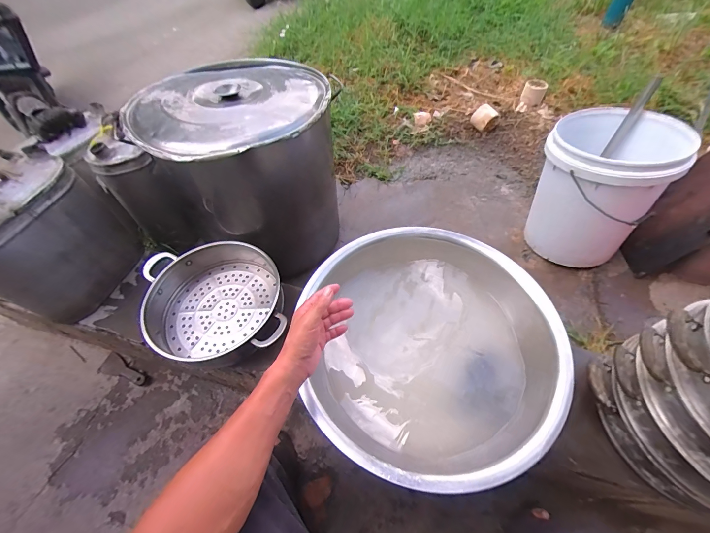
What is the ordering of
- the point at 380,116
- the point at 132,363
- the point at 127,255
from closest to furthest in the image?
the point at 127,255, the point at 132,363, the point at 380,116

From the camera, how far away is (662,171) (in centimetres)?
72.1

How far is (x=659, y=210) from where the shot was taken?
3.013 feet

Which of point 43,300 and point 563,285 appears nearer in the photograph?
point 43,300

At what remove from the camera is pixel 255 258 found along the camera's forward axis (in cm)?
87.2

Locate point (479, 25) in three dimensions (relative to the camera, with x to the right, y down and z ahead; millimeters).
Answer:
(799, -1549, 1975)

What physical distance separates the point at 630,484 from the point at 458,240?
543 millimetres

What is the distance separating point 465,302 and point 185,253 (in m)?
0.71

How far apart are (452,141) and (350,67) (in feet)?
2.60

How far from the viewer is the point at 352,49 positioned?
1825 millimetres

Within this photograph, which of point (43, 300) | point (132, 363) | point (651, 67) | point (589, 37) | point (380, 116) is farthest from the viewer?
point (589, 37)

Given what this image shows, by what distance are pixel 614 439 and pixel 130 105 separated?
1.25 meters

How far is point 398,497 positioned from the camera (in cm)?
78.2

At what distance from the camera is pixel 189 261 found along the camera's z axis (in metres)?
0.82

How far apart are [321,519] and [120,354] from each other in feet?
2.67

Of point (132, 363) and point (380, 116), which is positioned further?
point (380, 116)

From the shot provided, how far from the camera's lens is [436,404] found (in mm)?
612

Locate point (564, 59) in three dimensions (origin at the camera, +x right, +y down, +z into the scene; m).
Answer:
(1.116, -1.098, 1.634)

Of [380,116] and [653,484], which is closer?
[653,484]

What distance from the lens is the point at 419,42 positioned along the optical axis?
1885 millimetres

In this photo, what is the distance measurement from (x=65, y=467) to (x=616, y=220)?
167.0cm

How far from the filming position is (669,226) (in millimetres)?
892

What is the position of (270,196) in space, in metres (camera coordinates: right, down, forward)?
(-0.210, -0.174, 0.764)
